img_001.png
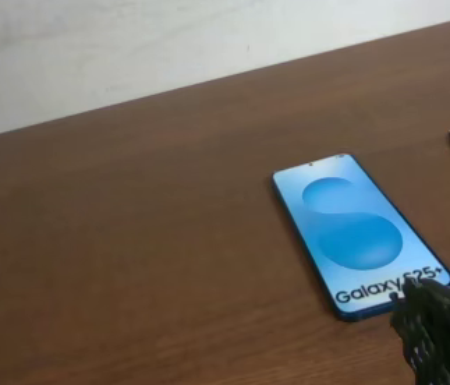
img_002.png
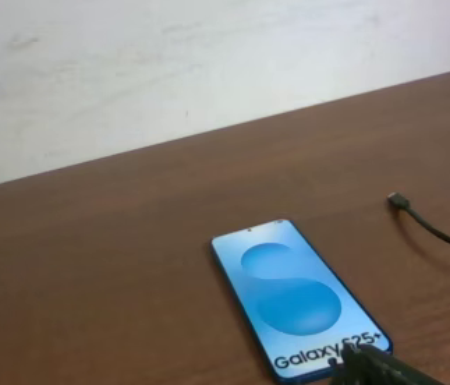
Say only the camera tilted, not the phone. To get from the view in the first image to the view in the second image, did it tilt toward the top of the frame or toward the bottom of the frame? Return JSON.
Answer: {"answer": "toward the top of the frame"}
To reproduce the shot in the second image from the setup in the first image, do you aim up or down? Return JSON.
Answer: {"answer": "up"}
